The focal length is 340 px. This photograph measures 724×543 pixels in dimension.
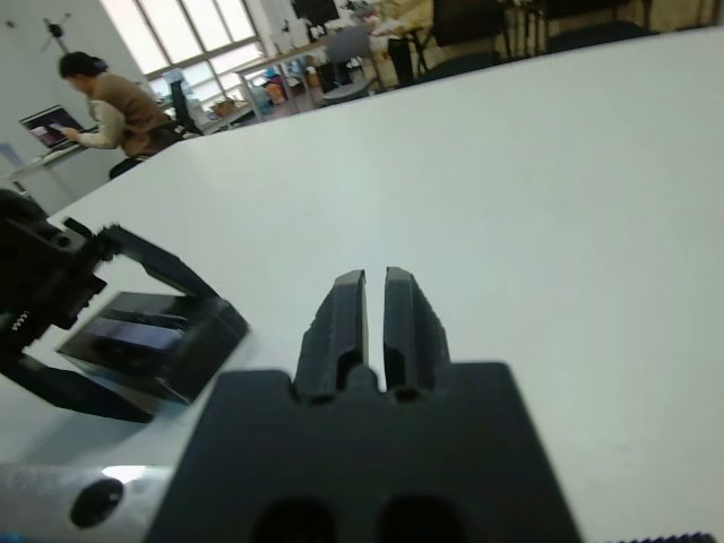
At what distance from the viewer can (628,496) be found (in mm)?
95

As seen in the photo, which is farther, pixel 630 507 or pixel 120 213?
pixel 120 213

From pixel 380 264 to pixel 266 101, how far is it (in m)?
5.309

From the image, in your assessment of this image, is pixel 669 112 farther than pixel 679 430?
Yes

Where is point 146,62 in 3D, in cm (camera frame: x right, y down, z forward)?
(-256.4, -257.5, 372.7)

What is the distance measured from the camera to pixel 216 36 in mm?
4309

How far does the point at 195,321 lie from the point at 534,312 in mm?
175

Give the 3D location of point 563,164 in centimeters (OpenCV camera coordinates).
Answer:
(14.3, -9.5, 25.2)

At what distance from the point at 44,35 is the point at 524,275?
15.396 feet

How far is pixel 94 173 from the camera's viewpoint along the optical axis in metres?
2.782

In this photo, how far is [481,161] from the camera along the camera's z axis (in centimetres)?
29.6

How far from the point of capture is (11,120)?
2739mm

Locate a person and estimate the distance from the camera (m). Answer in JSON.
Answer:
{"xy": [109, 102], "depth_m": 2.091}

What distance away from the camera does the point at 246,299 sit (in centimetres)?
23.3

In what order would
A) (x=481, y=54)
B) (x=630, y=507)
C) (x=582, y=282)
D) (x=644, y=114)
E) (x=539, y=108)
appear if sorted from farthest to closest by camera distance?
(x=481, y=54)
(x=539, y=108)
(x=644, y=114)
(x=582, y=282)
(x=630, y=507)

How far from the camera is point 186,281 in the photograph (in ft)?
0.636

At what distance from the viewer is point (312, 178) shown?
390mm

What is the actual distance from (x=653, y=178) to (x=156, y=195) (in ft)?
2.074
